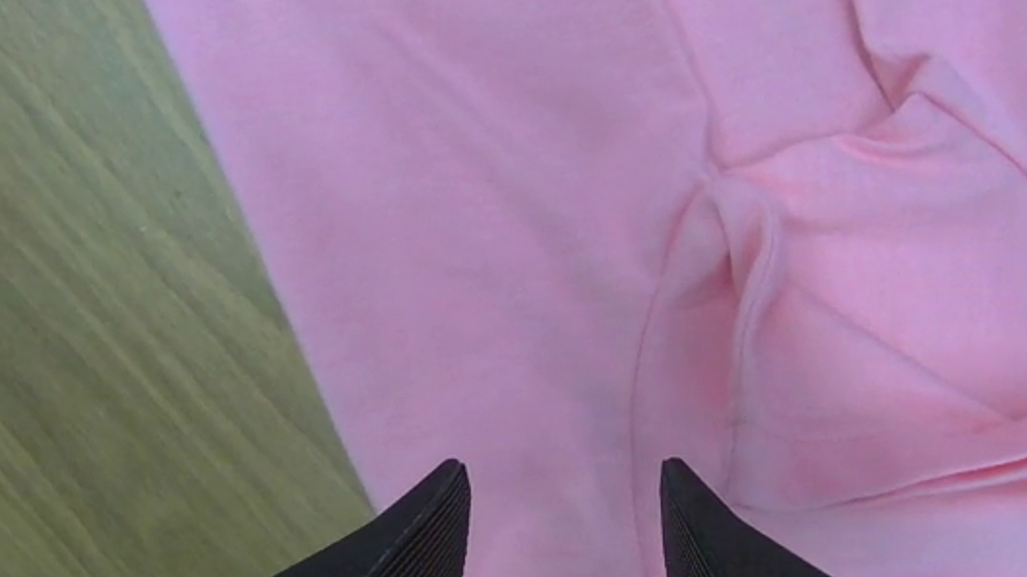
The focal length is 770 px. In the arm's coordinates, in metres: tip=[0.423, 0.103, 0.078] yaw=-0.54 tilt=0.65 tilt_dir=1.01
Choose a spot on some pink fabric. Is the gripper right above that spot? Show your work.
Pink fabric: at (810, 202)
Spot straight below the gripper: (566, 409)
Gap right in the image ~ 0.059 m
Gap up in the image ~ 0.051 m
Image right, in the arm's axes = (cos(yaw), sin(yaw)) = (cos(-0.54), sin(-0.54)) = (0.858, -0.514)
Image up, in the arm's axes = (-sin(yaw), cos(yaw)) = (0.514, 0.858)
Move = gap right * image right + gap up * image up = 0.059 * (0.858, -0.514) + 0.051 * (0.514, 0.858) = (0.077, 0.013) m
Goal = tip + move = (0.423, 0.103) + (0.077, 0.013) = (0.500, 0.116) m
Length of the move = sqrt(0.077**2 + 0.013**2) = 0.078 m
Lined up (within 0.02 m)? 0.078 >= 0.02, so no
